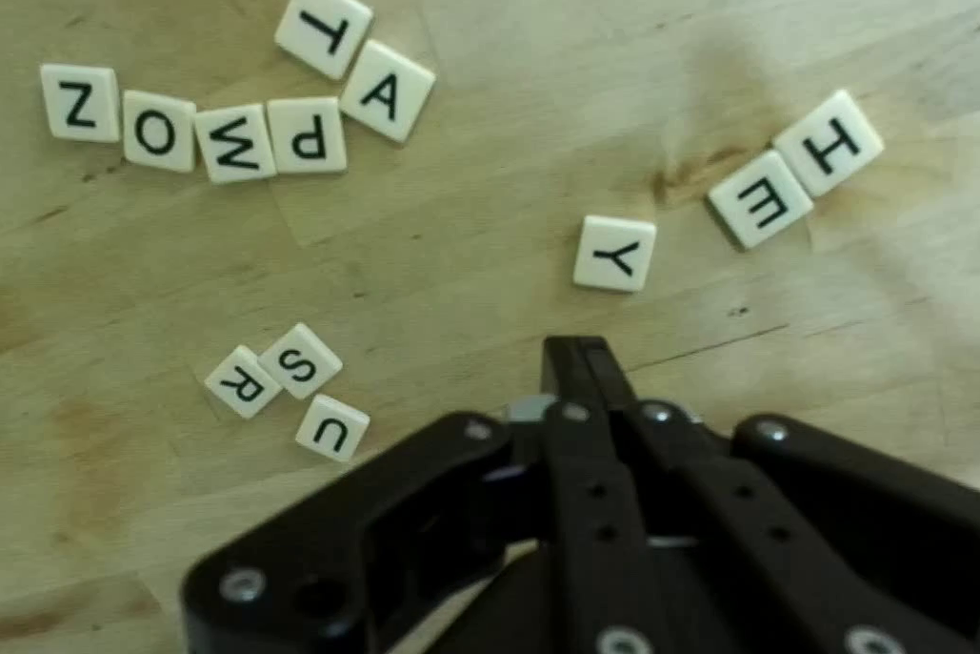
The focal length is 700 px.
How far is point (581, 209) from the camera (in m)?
0.18
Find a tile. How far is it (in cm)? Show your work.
Position in the image: (831, 142)
Edges: (808, 115), (851, 174)
Size in pixels = √((851 − 808)² + (174 − 115)²) = 73 px
Real size ≈ 1.8 cm
Distance from the camera = focal length × real size / size in pixels = 700 × 1.8 / 73 = 17.3 cm
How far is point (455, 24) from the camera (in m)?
0.17
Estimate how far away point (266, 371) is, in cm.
21.1
